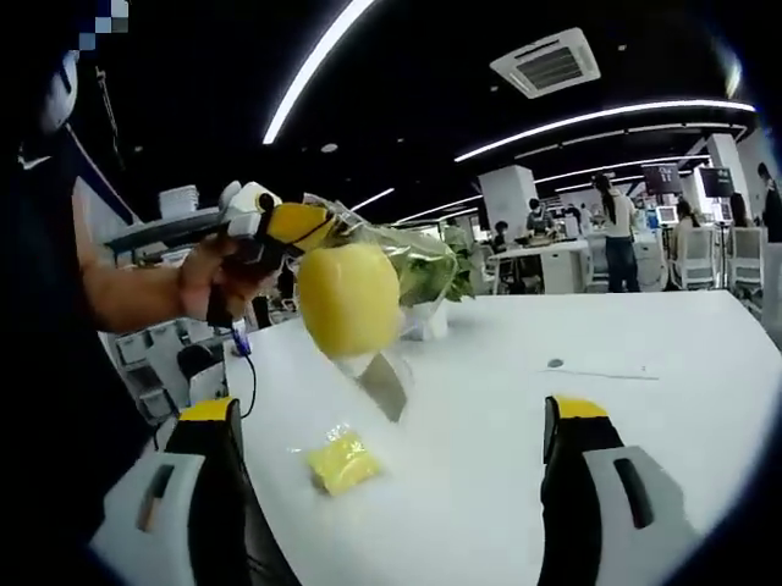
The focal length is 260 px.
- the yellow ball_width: 6 centimeters
